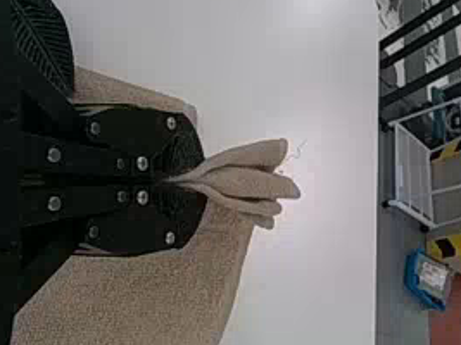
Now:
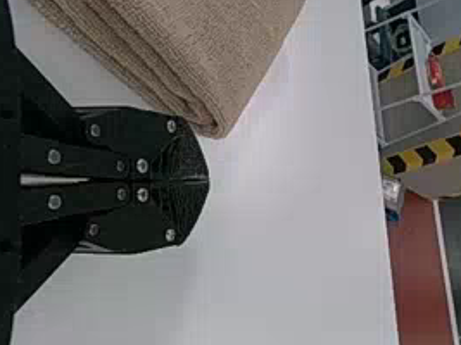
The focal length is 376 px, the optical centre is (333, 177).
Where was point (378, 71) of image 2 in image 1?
[431, 150]
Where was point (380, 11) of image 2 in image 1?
[436, 91]
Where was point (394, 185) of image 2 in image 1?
[441, 271]
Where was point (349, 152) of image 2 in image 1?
[335, 323]
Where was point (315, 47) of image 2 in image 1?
[311, 212]
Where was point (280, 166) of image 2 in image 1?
out of view
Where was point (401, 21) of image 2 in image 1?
[454, 105]
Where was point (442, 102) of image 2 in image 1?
out of view
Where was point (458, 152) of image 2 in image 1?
out of view
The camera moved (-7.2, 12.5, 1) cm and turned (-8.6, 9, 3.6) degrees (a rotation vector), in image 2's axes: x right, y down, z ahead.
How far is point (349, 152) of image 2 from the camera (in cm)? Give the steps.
Match in image 1: (335, 323)
Lens distortion: small
Without the rotation = (335, 323) rotated by (8.6, -9, -3.6) degrees = (284, 264)
Shift in y = 264 − 152 = 112 px
Pixels from centre = 264 − 177 = 87 px
Depth = (focal length × move down − pixels from centre × move ahead) ÷ shift = (376 × 12.5 − 87 × 1) ÷ 112 = (4700 − 87) ÷ 112 = 4613 ÷ 112 = 41.2 cm
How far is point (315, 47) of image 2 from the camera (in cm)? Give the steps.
Match in image 1: (311, 212)
Lens distortion: small
Without the rotation = (311, 212) rotated by (8.6, -9, -3.6) degrees = (251, 159)
Shift in y = 159 − 47 = 112 px
Pixels from centre = 159 − 177 = -18 px
Depth = (focal length × move down − pixels from centre × move ahead) ÷ shift = (376 × 12.5 − (-18) × 1) ÷ 112 = (4700 − (-18)) ÷ 112 = 4718 ÷ 112 = 42.1 cm
